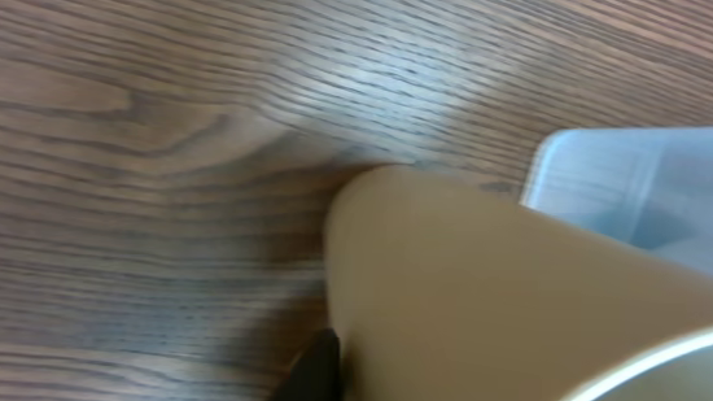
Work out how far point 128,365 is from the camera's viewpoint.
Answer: 0.207 m
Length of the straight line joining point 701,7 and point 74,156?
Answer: 0.319 m
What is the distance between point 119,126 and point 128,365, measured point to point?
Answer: 0.114 m
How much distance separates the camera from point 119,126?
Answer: 0.182 m
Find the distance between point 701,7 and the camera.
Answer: 0.216 m
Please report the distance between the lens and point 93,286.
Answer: 0.196 m
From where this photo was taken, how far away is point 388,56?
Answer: 0.194 m
